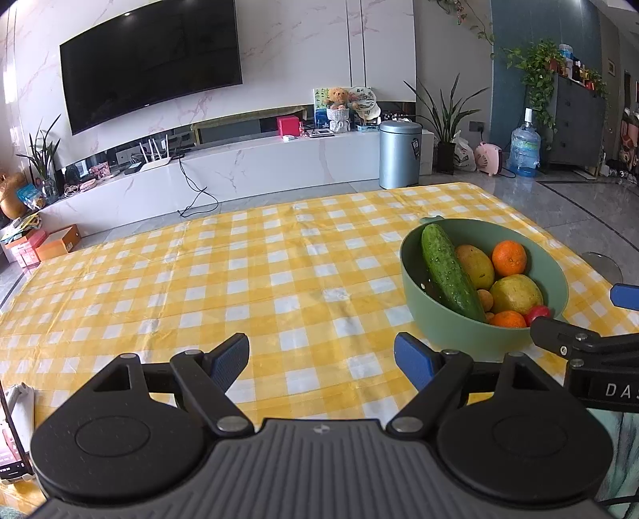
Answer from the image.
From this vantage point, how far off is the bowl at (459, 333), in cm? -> 23.8 cm.
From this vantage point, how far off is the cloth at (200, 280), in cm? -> 42.2 cm.
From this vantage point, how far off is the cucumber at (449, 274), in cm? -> 27.4 cm.
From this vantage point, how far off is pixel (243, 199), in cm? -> 174.0 cm.
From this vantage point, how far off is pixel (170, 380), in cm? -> 8.8 cm.
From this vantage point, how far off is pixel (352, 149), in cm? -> 173.9 cm.
